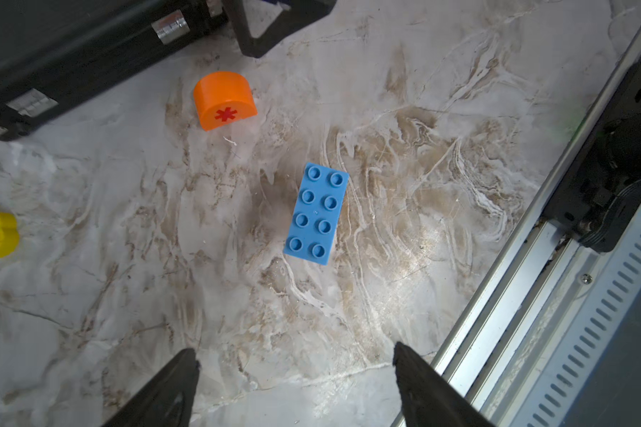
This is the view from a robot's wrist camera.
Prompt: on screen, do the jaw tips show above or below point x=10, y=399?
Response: The jaw tips appear above point x=10, y=399 in the image.

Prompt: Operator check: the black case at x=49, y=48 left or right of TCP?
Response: Should be left.

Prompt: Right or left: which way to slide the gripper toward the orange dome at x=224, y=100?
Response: I'm going with left.

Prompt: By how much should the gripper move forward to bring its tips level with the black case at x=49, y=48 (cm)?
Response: I'd say 20.5 cm.

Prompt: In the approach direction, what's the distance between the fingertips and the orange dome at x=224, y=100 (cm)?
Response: Approx. 20.5 cm.

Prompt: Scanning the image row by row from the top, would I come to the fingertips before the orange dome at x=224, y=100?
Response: No.

